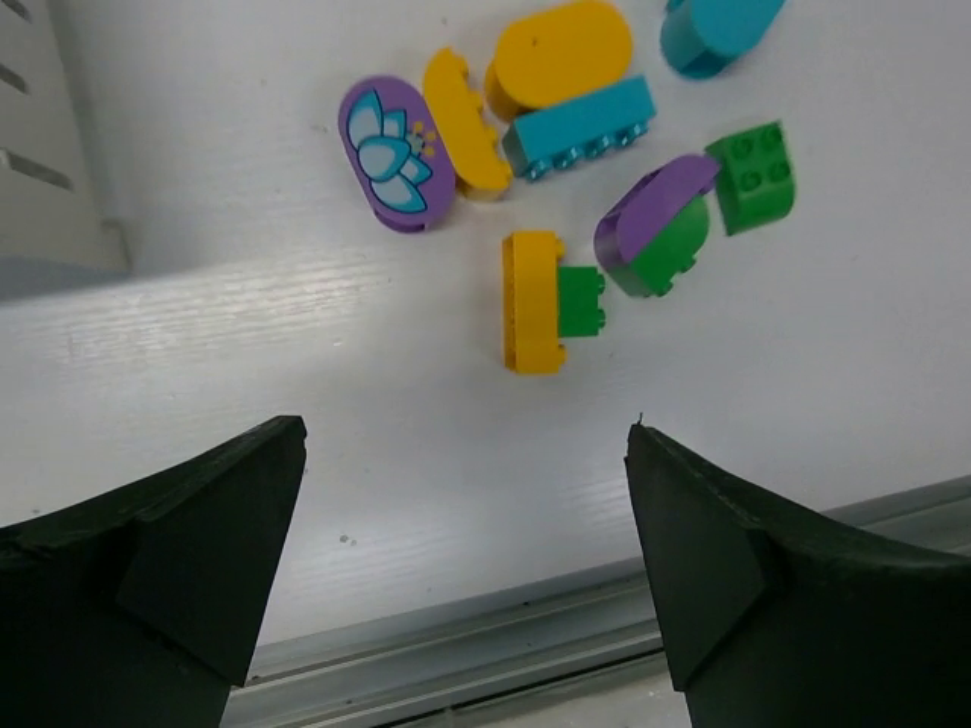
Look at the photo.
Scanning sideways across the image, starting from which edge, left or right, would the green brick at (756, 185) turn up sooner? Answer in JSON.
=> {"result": "right"}
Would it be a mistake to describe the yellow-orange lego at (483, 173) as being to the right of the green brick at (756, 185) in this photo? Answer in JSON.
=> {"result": "yes"}
